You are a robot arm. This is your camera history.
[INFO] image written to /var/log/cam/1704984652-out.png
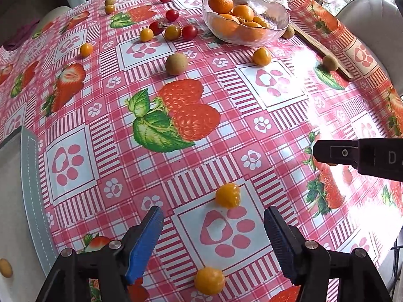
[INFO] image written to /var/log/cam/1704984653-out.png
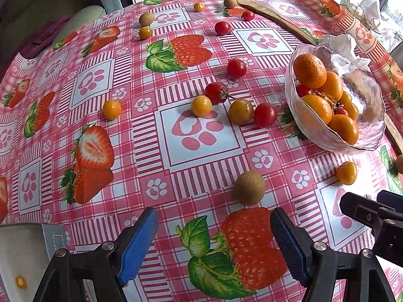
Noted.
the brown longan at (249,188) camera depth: 129 mm
